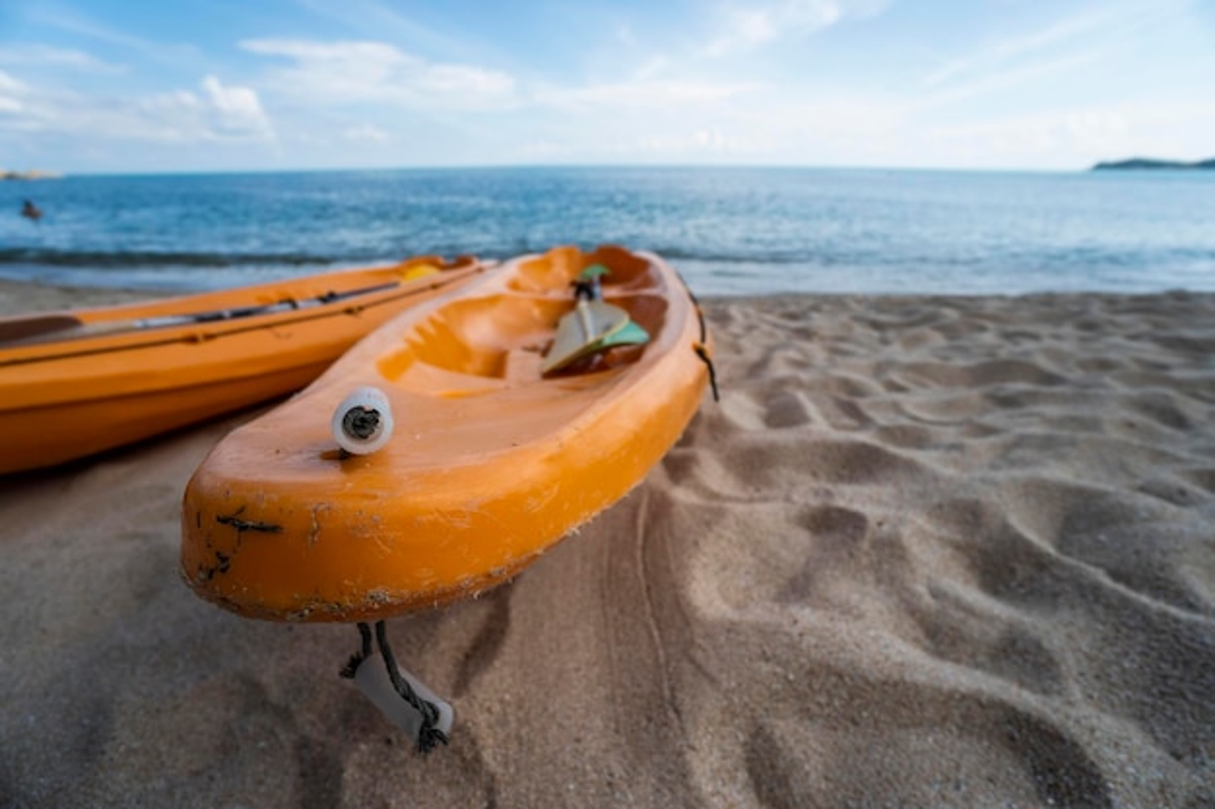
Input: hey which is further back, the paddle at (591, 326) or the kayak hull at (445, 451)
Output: The paddle
